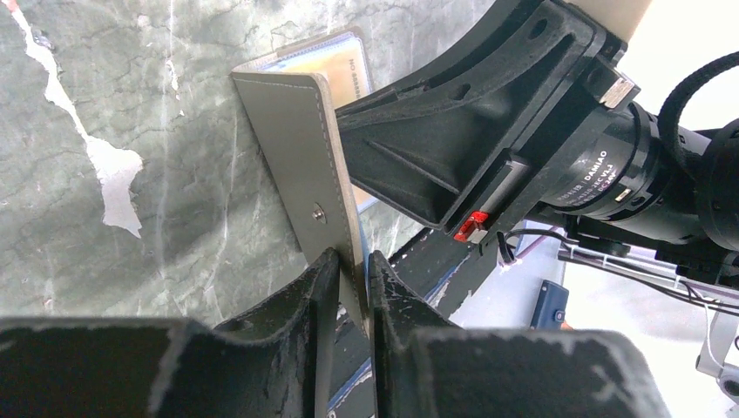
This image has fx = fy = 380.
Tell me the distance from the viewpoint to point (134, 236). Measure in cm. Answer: Looks like 14.4 cm.
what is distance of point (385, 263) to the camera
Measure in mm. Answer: Its depth is about 126 mm.
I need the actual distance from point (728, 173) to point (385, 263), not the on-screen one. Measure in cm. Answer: 13.6 cm
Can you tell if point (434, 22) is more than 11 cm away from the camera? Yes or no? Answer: yes
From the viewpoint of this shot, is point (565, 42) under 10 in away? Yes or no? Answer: yes
